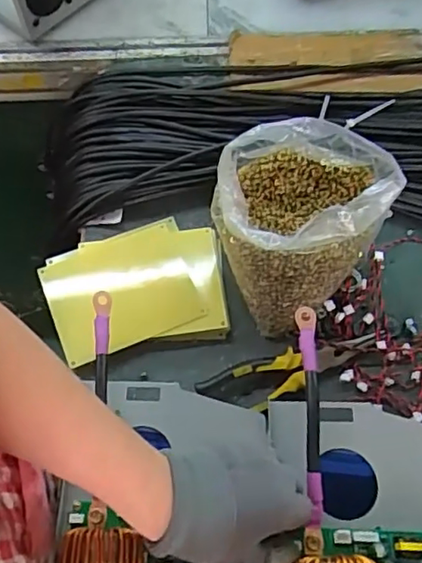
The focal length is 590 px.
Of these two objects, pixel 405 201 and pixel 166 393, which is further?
pixel 405 201

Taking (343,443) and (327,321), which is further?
(327,321)

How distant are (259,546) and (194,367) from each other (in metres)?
0.228

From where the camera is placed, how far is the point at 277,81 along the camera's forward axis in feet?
2.576

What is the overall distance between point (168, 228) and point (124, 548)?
0.357m

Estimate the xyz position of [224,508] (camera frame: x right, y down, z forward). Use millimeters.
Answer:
(8, 148, 398)

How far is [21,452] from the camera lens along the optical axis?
0.359 metres

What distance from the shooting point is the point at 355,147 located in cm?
57.0

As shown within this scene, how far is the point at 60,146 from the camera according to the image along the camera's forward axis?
765 millimetres

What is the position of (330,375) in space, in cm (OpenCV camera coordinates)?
(12.2, 9.5, 61.3)

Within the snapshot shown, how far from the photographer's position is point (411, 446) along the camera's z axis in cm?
50.7

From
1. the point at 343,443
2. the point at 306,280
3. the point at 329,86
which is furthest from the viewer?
the point at 329,86

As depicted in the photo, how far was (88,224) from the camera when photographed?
70.2cm

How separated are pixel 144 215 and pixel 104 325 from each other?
21.6 centimetres

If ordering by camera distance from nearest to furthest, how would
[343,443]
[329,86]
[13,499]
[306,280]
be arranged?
1. [13,499]
2. [343,443]
3. [306,280]
4. [329,86]

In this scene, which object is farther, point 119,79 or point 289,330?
point 119,79

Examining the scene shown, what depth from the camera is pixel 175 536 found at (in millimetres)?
395

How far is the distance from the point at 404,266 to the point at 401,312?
0.206ft

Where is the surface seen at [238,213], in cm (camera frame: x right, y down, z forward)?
(2.6, -6.4, 55.1)

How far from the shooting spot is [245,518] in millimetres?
398

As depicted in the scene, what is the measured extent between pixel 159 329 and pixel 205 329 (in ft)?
0.161

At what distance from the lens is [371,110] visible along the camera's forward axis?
72.4 cm

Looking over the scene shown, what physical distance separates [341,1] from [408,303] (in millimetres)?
494
